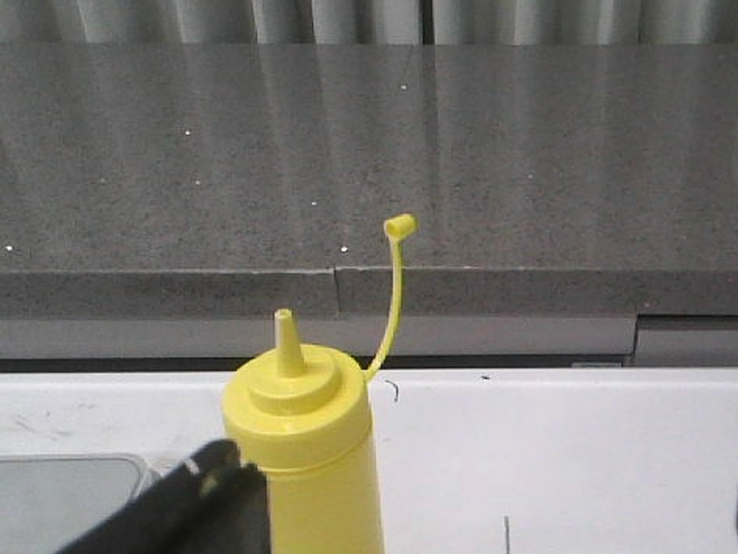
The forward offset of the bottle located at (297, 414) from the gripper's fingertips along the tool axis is 7.0 inches.
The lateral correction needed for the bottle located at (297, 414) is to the left.
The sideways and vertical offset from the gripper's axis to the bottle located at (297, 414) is 3.2 inches to the left and 3.6 inches down.
